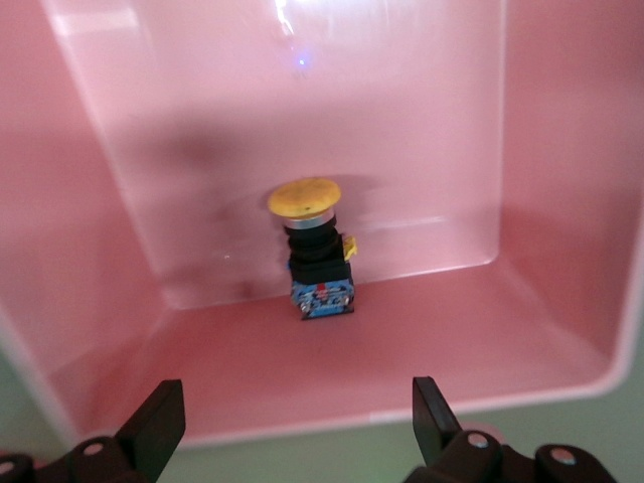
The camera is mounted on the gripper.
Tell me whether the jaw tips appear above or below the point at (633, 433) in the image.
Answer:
above
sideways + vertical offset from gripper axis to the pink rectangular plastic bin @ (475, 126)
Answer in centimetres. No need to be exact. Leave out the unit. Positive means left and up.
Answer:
(-9, 12)
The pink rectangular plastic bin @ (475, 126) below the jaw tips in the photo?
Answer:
no
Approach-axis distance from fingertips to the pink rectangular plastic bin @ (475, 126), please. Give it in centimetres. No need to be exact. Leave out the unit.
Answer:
6
